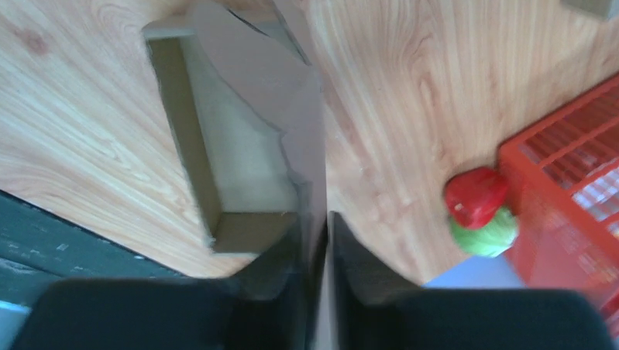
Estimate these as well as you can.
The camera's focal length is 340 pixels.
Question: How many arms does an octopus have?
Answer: An octopus has eight arms.

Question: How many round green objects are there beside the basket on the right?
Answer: There is one round green object.

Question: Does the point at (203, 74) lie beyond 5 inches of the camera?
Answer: yes

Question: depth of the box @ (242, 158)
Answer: roughly 12.2 inches

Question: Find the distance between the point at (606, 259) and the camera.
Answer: roughly 13.3 inches

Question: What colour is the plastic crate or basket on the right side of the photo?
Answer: It is orange-red.

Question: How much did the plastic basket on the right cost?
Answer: I can't tell from the photo how much the basket cost.

